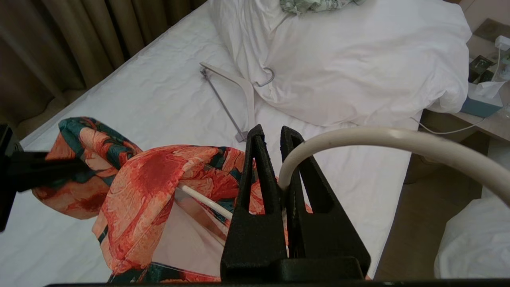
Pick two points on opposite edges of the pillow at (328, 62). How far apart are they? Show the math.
Real span: about 92.8 cm
Endpoints: (234, 62), (467, 62)
Apparent span = 467 - 234 = 233 px
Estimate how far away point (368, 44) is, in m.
0.865
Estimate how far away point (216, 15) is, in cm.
117.0
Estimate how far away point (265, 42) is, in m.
0.958
